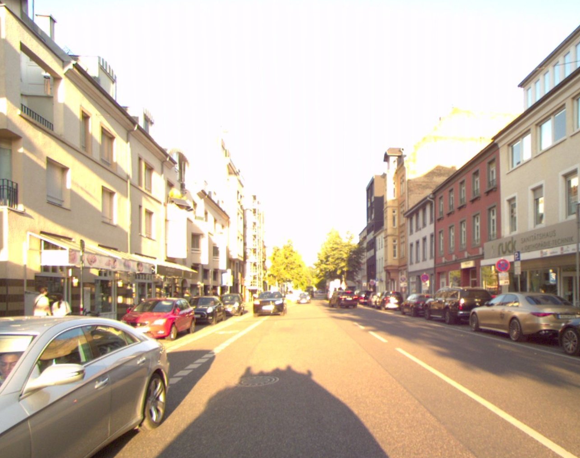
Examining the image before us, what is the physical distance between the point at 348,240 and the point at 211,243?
22190mm

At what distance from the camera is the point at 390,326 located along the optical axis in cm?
1732

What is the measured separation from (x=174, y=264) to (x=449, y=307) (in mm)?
19637

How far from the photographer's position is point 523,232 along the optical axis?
1878 cm

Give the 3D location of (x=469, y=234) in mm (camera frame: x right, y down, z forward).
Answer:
(12037, 252, 25745)

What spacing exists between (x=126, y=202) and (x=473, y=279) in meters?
21.3

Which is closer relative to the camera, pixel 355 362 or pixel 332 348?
pixel 355 362

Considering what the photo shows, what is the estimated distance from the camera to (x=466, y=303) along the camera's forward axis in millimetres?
16625

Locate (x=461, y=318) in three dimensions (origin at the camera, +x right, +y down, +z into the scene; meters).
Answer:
(8.02, 4.06, 17.55)

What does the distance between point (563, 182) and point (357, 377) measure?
46.9 ft

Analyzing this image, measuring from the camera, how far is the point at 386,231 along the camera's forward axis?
48550 mm

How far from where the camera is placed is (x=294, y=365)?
28.7 feet

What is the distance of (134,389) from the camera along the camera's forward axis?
14.5 feet

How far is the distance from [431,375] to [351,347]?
3.98 meters

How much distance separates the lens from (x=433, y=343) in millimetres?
11261

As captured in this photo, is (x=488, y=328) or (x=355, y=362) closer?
(x=355, y=362)

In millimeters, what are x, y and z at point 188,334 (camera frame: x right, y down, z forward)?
(-3788, 4192, 16579)

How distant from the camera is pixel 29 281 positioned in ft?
50.8

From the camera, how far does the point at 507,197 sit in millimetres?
20675

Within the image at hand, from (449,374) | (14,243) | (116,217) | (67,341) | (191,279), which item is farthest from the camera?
(191,279)

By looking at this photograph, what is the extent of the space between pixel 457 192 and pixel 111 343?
92.1 ft

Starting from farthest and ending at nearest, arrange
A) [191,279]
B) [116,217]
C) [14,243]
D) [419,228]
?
[419,228] > [191,279] > [116,217] > [14,243]

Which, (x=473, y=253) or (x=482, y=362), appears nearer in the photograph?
(x=482, y=362)
